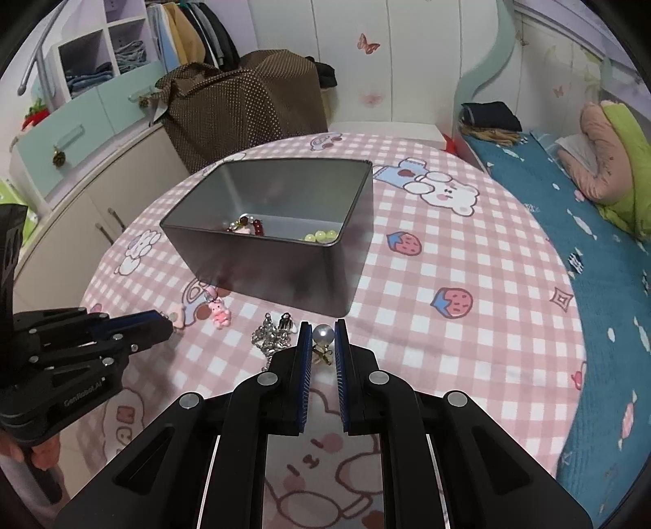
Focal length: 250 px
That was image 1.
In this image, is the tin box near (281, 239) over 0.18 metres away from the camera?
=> no
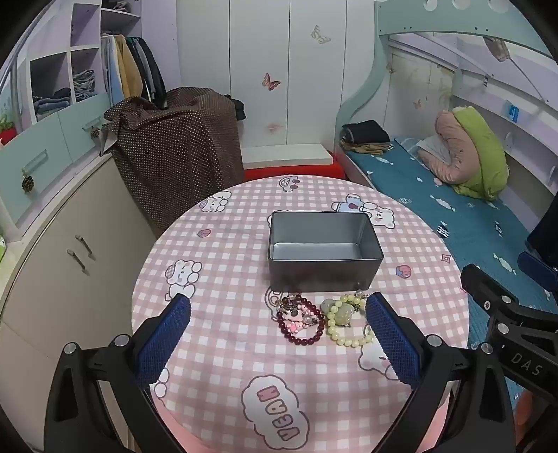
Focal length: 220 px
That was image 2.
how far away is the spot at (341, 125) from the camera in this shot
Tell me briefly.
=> Approximately 1.490 metres.
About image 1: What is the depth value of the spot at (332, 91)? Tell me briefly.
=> Its depth is about 1.207 metres.
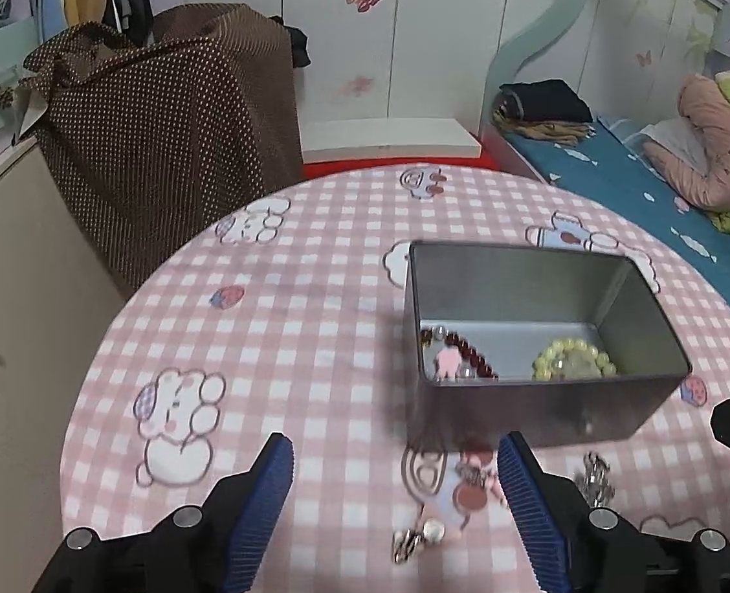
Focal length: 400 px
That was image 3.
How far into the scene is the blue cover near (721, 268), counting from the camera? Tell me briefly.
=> I'd estimate 0.792 metres.
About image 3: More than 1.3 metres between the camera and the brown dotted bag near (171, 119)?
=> no
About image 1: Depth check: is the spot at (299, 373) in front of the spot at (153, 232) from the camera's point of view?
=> yes
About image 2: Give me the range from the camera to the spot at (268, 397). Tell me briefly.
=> I'd say 0.183 metres.
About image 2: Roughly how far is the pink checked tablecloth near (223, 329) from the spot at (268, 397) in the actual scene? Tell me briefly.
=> Close to 0.104 metres.
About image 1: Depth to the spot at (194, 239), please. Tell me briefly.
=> Roughly 0.156 metres from the viewpoint.
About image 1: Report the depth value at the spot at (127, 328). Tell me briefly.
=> Depth: 0.125 metres.
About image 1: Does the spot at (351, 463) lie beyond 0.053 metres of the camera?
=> yes
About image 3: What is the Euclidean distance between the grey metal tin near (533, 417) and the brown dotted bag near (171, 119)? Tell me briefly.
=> I'd say 0.779 metres.
